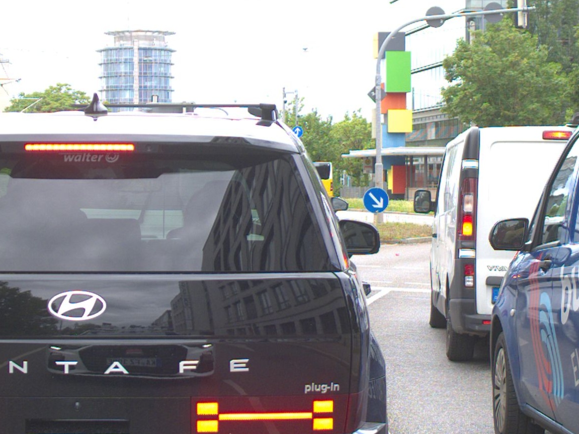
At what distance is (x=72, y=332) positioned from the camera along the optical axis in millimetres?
4820

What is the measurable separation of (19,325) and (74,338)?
16 centimetres

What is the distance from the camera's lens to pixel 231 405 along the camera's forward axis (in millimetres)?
4879

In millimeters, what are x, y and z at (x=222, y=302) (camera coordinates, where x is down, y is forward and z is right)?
(245, 4978, -194)

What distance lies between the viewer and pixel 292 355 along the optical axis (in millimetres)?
4910

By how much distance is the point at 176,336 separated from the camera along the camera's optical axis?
15.8ft

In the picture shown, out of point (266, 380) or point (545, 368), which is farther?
point (545, 368)

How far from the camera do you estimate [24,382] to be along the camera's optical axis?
193 inches

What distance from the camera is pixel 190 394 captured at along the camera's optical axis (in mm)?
4839

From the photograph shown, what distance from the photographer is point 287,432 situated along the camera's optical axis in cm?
503

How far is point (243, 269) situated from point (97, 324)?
1.44ft

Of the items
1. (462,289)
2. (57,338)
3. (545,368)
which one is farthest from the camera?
(462,289)

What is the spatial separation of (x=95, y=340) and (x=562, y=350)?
3578 mm

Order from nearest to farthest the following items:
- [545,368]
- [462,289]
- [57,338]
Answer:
[57,338], [545,368], [462,289]

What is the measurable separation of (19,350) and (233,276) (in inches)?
25.2

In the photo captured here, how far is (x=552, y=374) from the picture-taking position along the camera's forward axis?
8.44m

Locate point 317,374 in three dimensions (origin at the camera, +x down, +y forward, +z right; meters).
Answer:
(0.44, 4.87, 0.08)

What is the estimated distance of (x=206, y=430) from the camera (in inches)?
193

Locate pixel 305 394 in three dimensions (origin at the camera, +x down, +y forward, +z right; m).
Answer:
(0.50, 4.92, 0.05)

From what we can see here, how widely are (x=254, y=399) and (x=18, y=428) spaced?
0.70 m

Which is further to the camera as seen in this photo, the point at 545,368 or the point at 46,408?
the point at 545,368

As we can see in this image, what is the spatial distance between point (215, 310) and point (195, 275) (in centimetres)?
12
